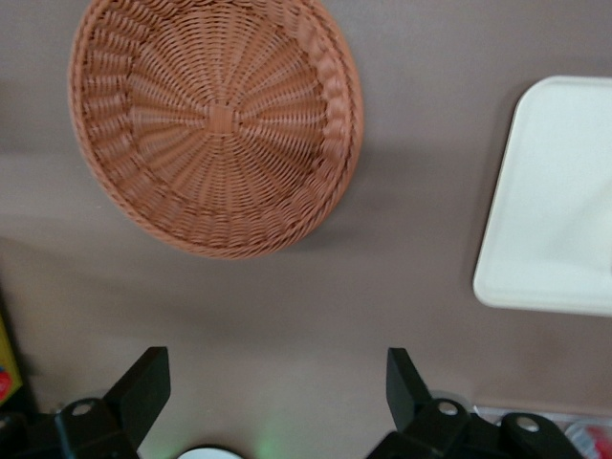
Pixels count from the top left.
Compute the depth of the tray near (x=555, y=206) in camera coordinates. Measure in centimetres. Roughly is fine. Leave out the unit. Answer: 42
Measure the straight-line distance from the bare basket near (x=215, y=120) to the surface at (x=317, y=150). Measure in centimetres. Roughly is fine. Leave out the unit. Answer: 12
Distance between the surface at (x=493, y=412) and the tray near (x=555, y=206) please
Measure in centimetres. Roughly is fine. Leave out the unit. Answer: 32
